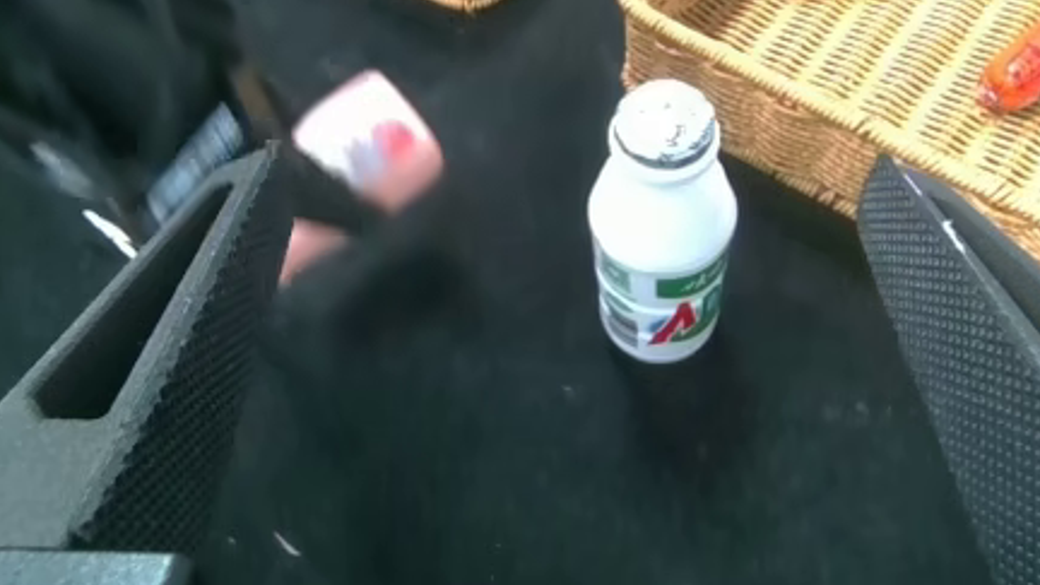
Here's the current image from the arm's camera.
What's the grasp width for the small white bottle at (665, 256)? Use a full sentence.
For the small white bottle at (665, 256), the width is 5.0 cm.
